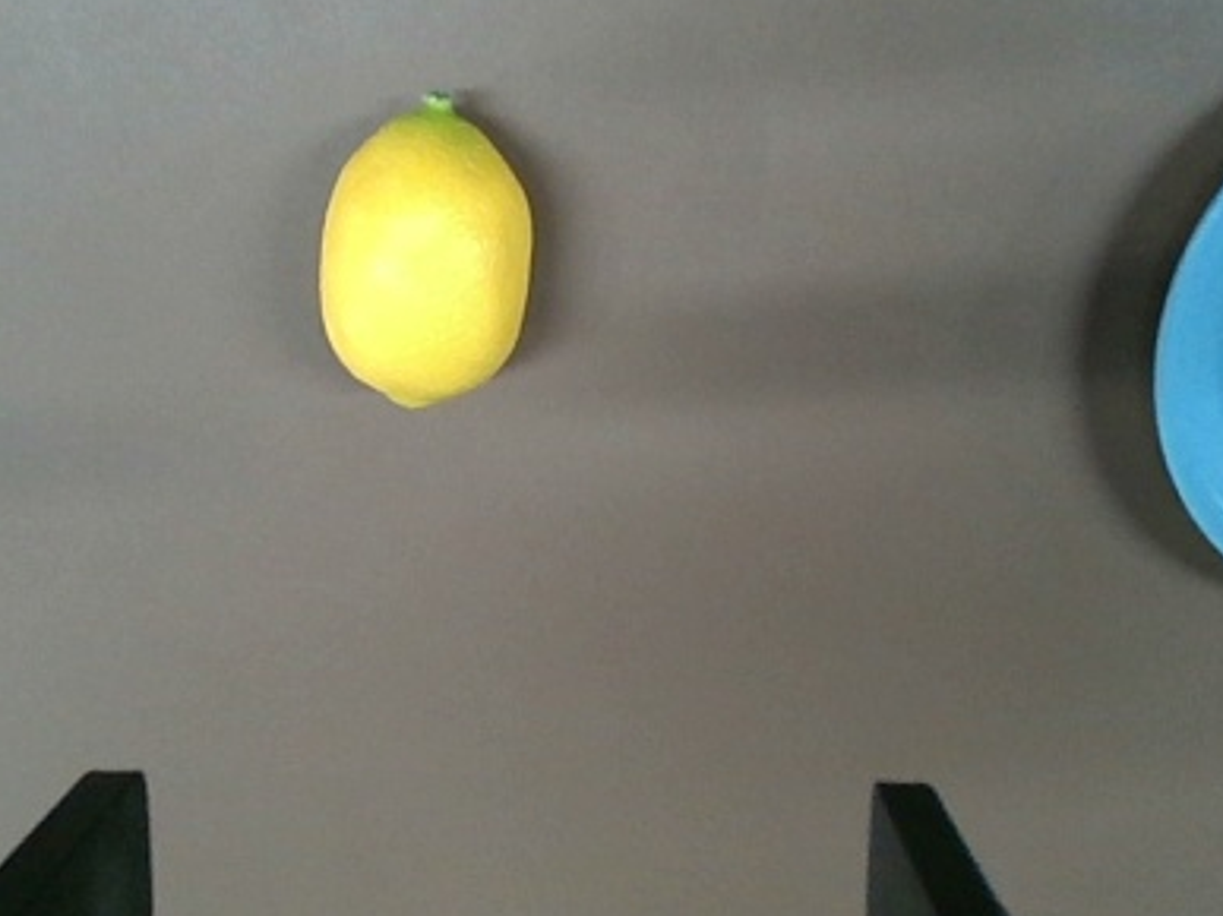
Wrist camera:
A gripper closing on the lemon needs an opening of about 6.0cm.
From one end to the other, the lemon is roughly 9.0cm.
